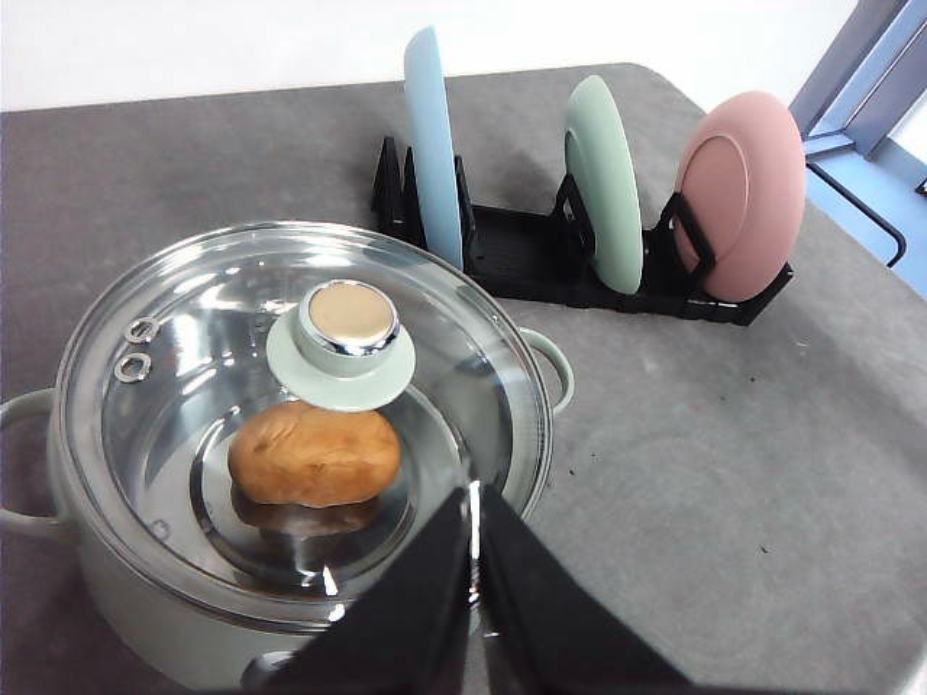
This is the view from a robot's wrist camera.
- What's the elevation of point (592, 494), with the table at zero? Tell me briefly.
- It's 0.0 centimetres up.
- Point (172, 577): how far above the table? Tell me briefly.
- Its height is 13.5 centimetres.
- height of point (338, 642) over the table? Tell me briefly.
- It's 35.3 centimetres up.
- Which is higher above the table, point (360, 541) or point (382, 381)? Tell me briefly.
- It's point (382, 381).
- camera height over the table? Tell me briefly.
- It's 42.0 centimetres up.
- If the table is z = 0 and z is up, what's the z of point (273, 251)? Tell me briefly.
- Its height is 13.4 centimetres.
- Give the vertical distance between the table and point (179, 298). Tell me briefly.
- Its height is 12.9 centimetres.
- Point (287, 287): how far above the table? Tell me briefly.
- It's 11.6 centimetres up.
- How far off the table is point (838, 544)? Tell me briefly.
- Its height is 0.0 centimetres.
